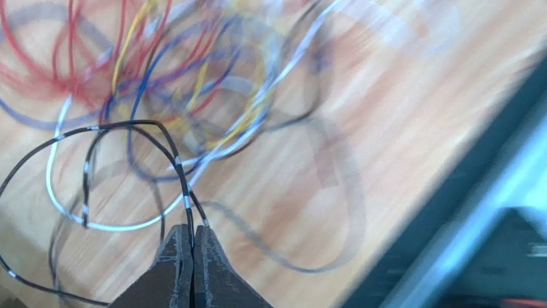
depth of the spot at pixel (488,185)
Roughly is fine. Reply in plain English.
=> Measured from the camera, the spot at pixel (488,185) is 0.38 m away.
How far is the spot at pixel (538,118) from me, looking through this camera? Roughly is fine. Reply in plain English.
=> In camera coordinates, the spot at pixel (538,118) has a depth of 0.39 m.
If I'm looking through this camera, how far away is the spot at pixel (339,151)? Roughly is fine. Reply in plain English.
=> In camera coordinates, the spot at pixel (339,151) has a depth of 0.33 m.
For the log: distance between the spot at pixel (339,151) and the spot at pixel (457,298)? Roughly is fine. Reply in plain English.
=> Taking depth into account, the spot at pixel (339,151) and the spot at pixel (457,298) are 0.13 m apart.
